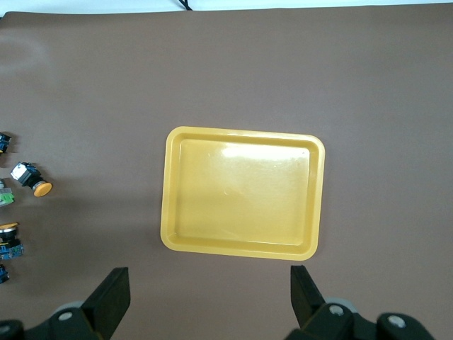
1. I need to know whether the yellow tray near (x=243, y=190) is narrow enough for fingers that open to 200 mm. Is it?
No.
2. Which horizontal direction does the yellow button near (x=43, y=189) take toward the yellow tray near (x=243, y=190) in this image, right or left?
right
